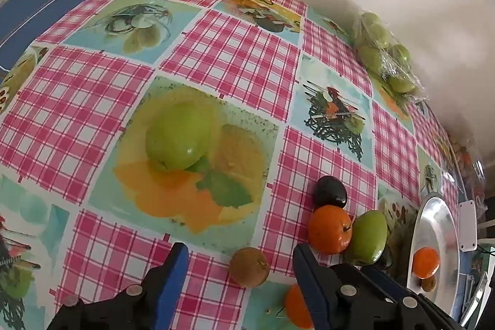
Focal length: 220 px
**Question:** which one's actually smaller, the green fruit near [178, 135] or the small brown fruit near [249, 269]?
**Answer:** The small brown fruit

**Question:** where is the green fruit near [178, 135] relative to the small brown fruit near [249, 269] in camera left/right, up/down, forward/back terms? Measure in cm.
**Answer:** Left 3.9 cm; up 7.6 cm; back 0.6 cm

